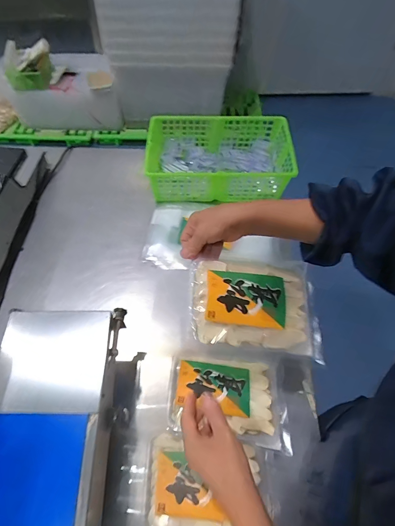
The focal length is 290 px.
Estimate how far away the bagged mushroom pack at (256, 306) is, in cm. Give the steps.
Edges: (191, 321), (317, 321)
Real size ≈ 19.0 cm
Size in the image = 317 − 191 = 126 px
Depth = focal length × real size / size in the image = 290 × 19.0 / 126 = 43.7 cm
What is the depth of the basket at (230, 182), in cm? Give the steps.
Edges: (144, 159), (296, 159)
Real size ≈ 38.6 cm
Size in the image = 296 − 144 = 152 px
Depth = focal length × real size / size in the image = 290 × 38.6 / 152 = 73.6 cm
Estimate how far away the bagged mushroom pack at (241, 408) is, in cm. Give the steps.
Edges: (167, 407), (287, 407)
Real size ≈ 20.2 cm
Size in the image = 287 − 167 = 120 px
Depth = focal length × real size / size in the image = 290 × 20.2 / 120 = 48.8 cm
